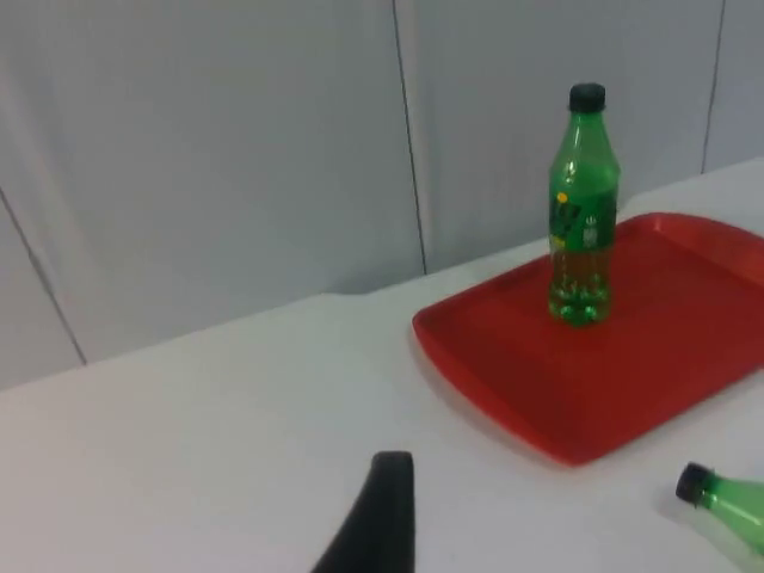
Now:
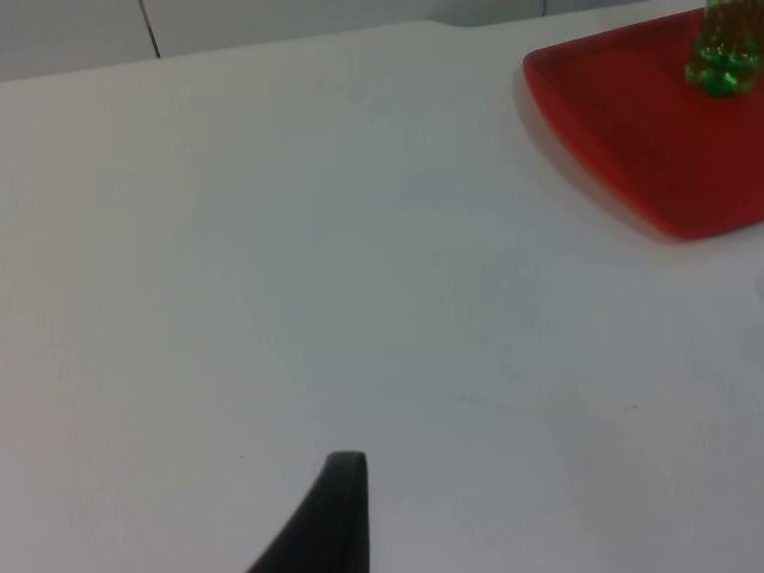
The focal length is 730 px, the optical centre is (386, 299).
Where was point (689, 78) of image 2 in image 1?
[553, 314]
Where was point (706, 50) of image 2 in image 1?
[563, 289]
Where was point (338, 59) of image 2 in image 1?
[250, 340]
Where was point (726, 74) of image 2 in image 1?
[586, 307]
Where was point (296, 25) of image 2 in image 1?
[209, 316]
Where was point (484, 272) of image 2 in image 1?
hidden
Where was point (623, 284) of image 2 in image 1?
[532, 520]
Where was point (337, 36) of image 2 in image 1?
[247, 319]
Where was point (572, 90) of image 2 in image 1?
[458, 339]
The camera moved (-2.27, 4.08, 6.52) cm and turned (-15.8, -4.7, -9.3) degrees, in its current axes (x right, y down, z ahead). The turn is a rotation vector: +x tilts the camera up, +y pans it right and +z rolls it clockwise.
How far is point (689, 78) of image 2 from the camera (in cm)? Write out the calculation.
In image 1: (553, 314)
Lens distortion: small
With the camera's turn undone = (553, 314) rotated by (15.8, 4.7, 9.3) degrees = (635, 141)
Parallax in y = 141 - 78 = 63 px
Pixels from centre = 141 - 299 = -158 px
Depth = (focal length * move down - pixels from centre * move ahead) / parallax = (730 * 4.08 - (-158) * 6.52) / 63 = (2978.4 - (-1030.16)) / 63 = 4008.56 / 63 = 63.6 cm
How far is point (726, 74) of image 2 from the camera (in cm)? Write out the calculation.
In image 1: (586, 307)
Lens distortion: small
With the camera's turn undone = (586, 307) rotated by (15.8, 4.7, 9.3) degrees = (672, 139)
Parallax in y = 139 - 74 = 65 px
Pixels from centre = 139 - 299 = -160 px
Depth = (focal length * move down - pixels from centre * move ahead) / parallax = (730 * 4.08 - (-160) * 6.52) / 65 = (2978.4 - (-1043.2)) / 65 = 4021.6 / 65 = 61.9 cm
